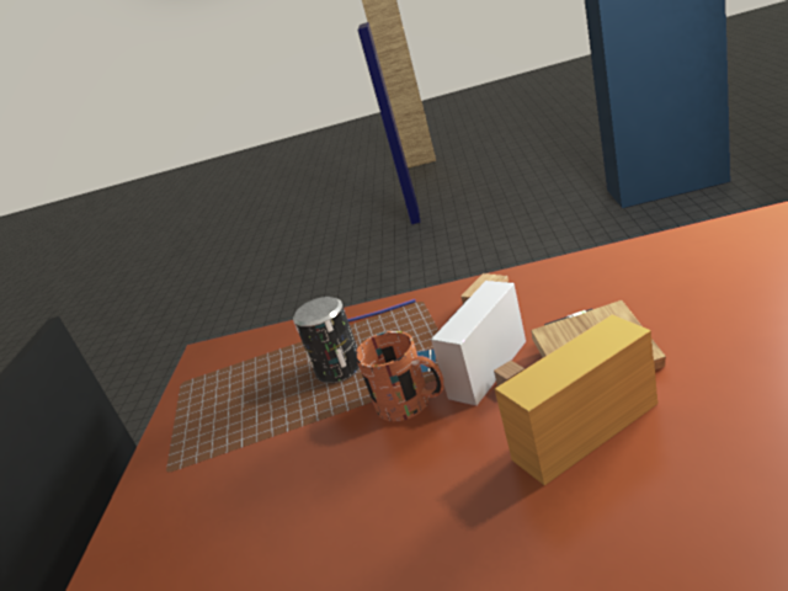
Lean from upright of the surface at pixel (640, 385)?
0°.
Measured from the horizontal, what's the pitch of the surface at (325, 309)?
2°.
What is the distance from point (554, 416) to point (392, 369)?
22.2 cm.
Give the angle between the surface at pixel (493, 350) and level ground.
90°.
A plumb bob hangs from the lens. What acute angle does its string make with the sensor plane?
28°.
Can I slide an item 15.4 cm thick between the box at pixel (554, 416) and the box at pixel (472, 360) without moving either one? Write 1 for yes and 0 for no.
0
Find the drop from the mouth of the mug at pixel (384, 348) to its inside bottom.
8.7 cm.
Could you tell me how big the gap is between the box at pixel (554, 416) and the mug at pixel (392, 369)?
12.7 cm.
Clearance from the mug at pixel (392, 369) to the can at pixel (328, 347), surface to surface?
7.3 cm.
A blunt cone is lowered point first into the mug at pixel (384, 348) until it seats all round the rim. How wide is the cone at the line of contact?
7.2 cm.
